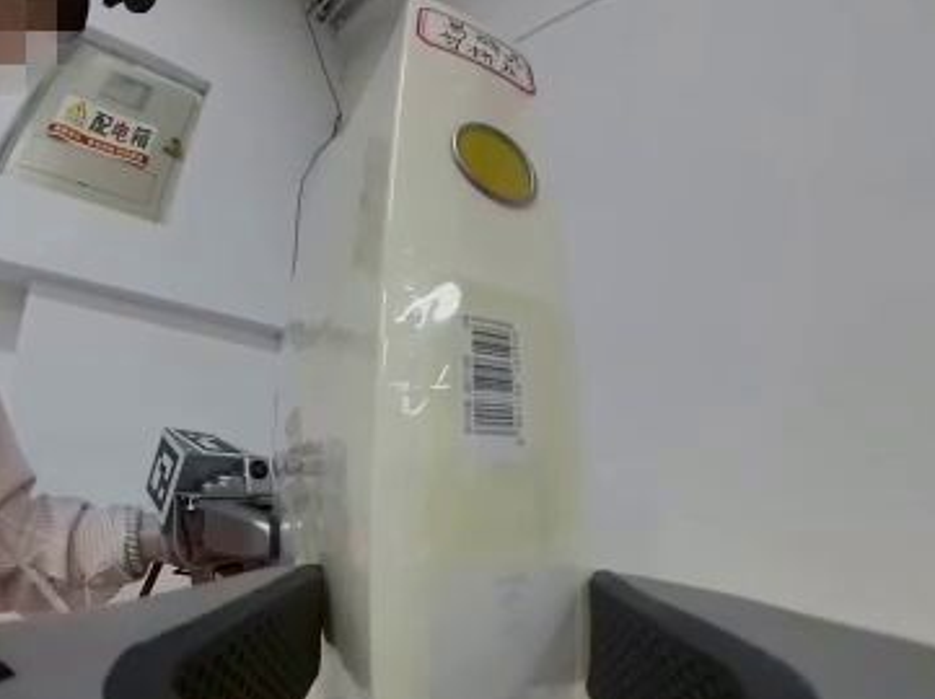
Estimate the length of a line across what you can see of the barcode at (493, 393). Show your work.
Real size ≈ 2.9 cm
Edges: (493, 322), (493, 436)
Size in the image = 436 - 322 = 114 px
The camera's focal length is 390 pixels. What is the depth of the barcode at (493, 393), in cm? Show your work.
Distance = focal length × real size / size in the image = 390 × 2.9 / 114 = 9.9 cm
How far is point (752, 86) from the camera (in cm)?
49.1
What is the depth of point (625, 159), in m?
0.626
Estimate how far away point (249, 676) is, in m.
0.069
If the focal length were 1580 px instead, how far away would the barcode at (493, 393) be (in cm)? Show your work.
Distance = focal length × real size / size in the image = 1580 × 2.9 / 114 = 40.2 cm
